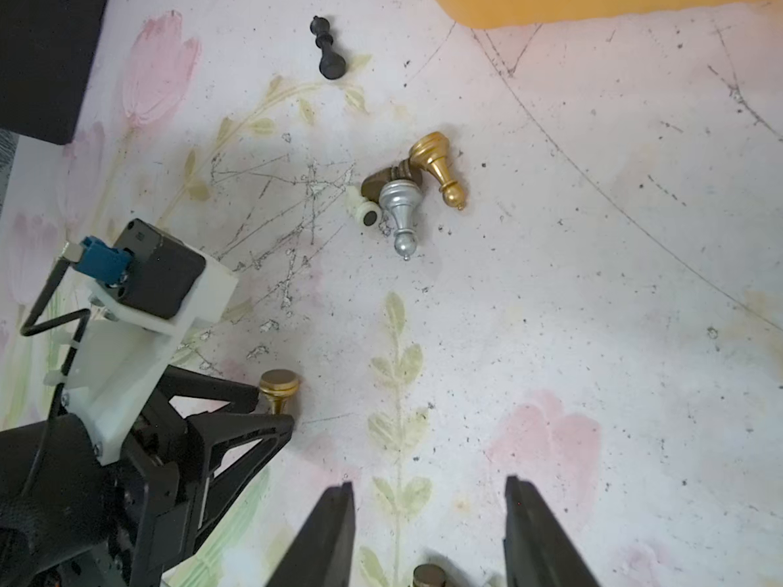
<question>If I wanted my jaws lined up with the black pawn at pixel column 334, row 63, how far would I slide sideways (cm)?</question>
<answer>Left 6.2 cm.</answer>
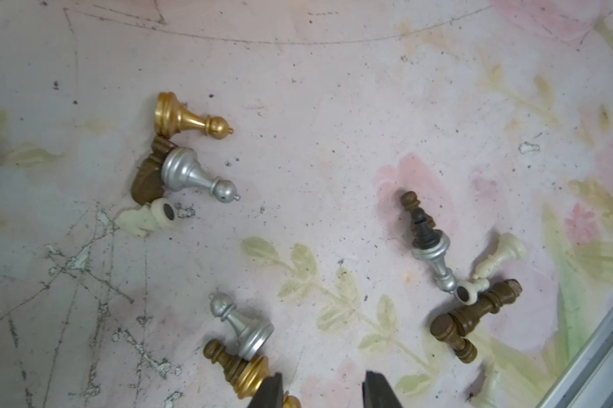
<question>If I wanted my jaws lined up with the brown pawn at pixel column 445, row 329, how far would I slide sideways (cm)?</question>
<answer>Right 7.9 cm.</answer>
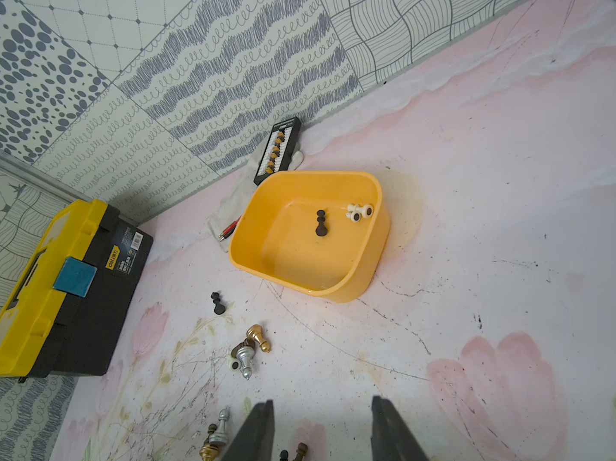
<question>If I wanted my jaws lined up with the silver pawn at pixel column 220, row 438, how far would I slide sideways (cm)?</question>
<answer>Left 12.8 cm.</answer>
